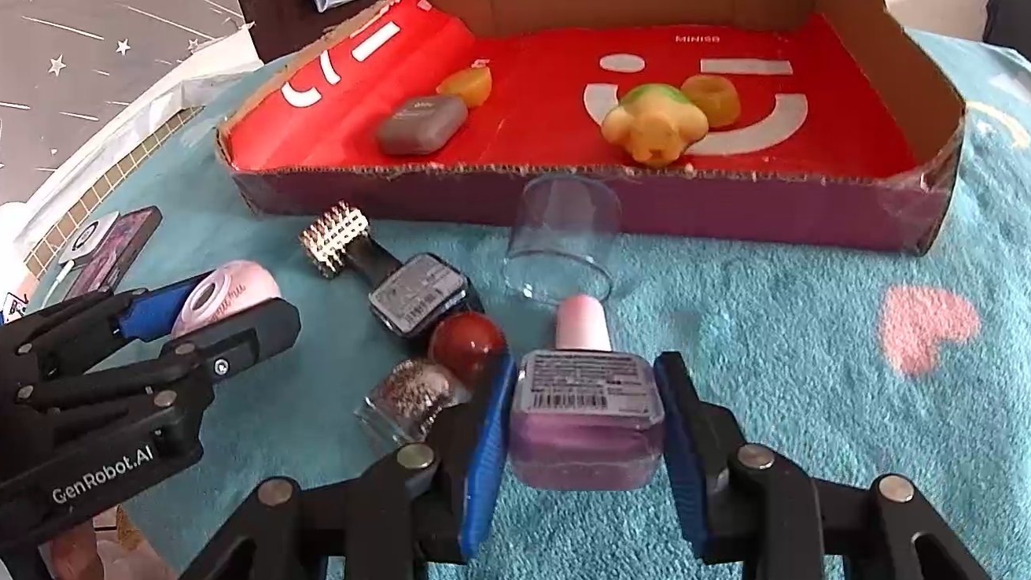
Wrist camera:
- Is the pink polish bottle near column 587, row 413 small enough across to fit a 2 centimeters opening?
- no
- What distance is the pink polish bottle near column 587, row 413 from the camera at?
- approximately 9.9 centimeters
